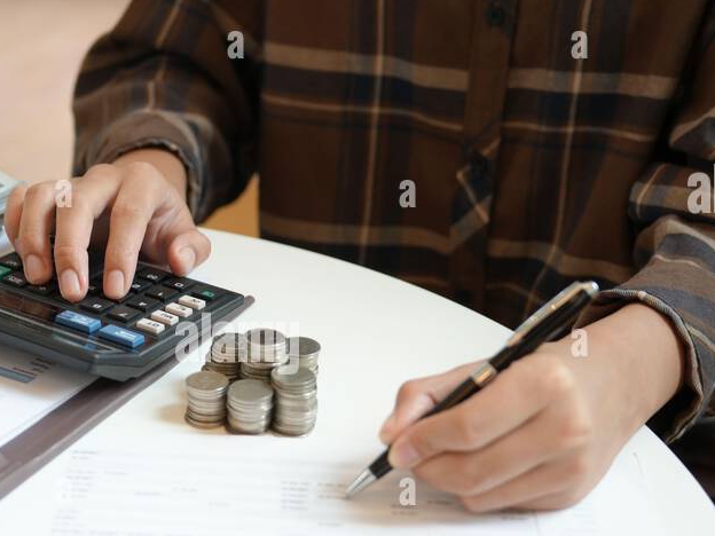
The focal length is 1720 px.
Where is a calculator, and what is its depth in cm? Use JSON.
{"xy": [78, 322], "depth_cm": 74.6}
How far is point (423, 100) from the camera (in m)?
0.96
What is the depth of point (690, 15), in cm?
85.9
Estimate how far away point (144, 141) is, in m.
0.92
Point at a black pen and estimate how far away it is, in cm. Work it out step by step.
Pixel: (501, 360)
Endpoints: (346, 494), (594, 282)
Span in pixels = √((594 - 346)² + (494 - 282)²) = 326 px
Physical span ≈ 12.5 cm
Depth = focal length × physical span / span in pixels = 1720 × 12.5 / 326 = 66.0 cm
